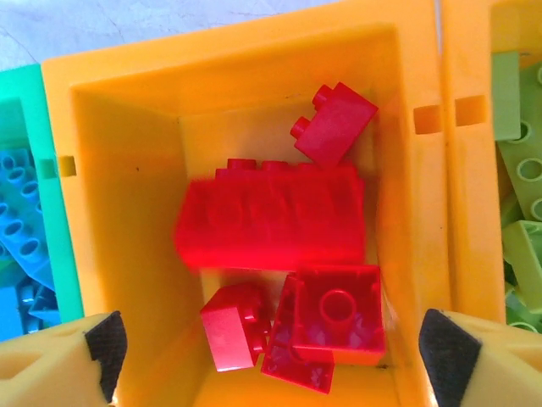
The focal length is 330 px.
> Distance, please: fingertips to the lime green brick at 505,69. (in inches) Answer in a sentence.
The distance from the fingertips to the lime green brick at 505,69 is 4.8 inches.
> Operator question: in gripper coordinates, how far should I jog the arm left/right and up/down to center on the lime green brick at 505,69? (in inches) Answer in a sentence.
The sideways and vertical offset from the gripper's axis to the lime green brick at 505,69 is 3.4 inches to the right and 2.5 inches up.
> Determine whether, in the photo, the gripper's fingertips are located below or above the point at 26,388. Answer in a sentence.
In the photo, the gripper's fingertips are above the point at 26,388.
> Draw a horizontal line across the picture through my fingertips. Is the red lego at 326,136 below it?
No.
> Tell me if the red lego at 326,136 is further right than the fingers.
Yes.
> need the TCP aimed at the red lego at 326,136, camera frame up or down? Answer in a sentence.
Per the wrist feed, pointing the jaws at the red lego at 326,136 needs a move up.
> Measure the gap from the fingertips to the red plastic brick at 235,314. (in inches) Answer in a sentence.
From the end effector fingertips to the red plastic brick at 235,314 it is 2.4 inches.
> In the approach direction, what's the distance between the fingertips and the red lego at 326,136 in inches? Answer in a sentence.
The approach-axis offset between the TCP and the red lego at 326,136 is 2.5 inches.
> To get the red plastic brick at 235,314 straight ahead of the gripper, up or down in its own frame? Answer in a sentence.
To aim directly at the red plastic brick at 235,314, the end effector must shift, in its own frame, down.
